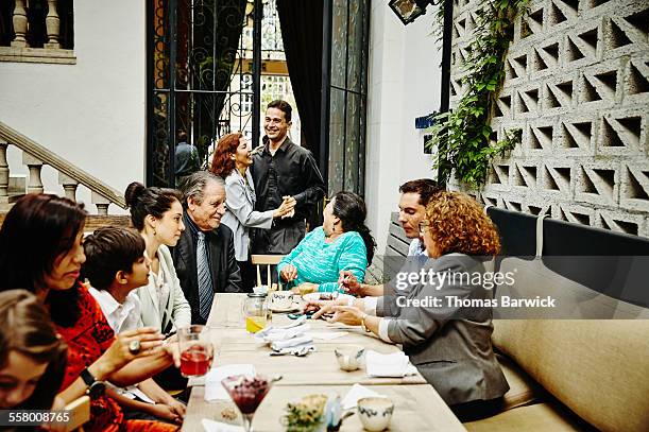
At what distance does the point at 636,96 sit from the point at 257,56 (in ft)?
12.7

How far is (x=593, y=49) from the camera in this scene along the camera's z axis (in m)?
2.64

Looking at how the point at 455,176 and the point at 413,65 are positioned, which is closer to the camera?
the point at 455,176

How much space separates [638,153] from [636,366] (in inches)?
31.6

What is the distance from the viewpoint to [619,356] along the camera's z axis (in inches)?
79.6

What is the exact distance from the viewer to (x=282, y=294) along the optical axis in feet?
9.10

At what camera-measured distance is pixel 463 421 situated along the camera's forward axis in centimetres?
236

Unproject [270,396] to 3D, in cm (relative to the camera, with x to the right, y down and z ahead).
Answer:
(-15, 51, 183)

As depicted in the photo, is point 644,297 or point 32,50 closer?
point 644,297

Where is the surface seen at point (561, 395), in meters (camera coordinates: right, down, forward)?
(0.86, 0.65, 2.34)

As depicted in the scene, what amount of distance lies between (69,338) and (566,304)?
180 centimetres

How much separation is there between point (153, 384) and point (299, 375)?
2.07ft

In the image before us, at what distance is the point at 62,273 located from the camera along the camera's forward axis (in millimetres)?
1676

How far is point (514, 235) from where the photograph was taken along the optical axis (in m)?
3.24

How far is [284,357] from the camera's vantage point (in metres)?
2.19

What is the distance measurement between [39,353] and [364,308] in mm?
1809

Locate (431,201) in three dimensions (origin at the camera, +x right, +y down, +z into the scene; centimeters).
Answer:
(42, -6, 252)

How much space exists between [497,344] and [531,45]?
58.3 inches

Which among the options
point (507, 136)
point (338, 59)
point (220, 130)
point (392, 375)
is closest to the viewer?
point (392, 375)

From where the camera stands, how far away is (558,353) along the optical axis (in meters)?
2.40

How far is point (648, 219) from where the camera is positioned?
226 cm

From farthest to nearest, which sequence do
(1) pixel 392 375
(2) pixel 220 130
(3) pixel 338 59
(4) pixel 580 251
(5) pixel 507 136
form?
(3) pixel 338 59 → (2) pixel 220 130 → (5) pixel 507 136 → (4) pixel 580 251 → (1) pixel 392 375

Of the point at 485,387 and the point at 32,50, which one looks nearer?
the point at 485,387
